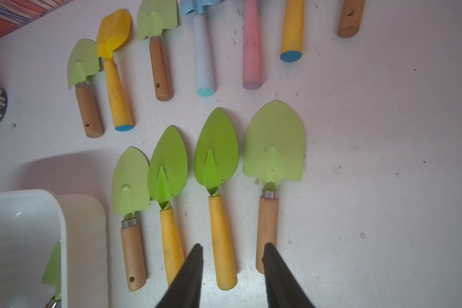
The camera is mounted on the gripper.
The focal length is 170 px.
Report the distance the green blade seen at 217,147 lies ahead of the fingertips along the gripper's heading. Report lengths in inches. Close to 5.4 inches.
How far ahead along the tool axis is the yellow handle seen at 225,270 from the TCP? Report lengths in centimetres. Estimated 6.4 centimetres.
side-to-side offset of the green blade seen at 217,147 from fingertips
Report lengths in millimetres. Probably 20 millimetres to the left.
